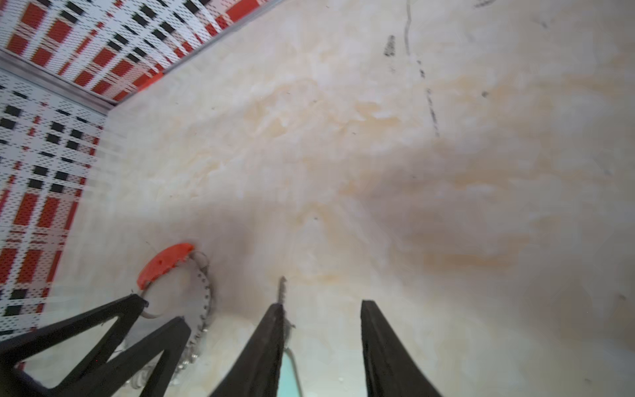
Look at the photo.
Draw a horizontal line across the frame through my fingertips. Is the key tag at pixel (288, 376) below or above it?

below

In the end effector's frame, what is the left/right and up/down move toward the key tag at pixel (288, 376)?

left by 25 millimeters; down by 113 millimeters

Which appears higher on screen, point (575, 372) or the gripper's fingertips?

the gripper's fingertips

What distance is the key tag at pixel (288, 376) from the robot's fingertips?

121 millimeters

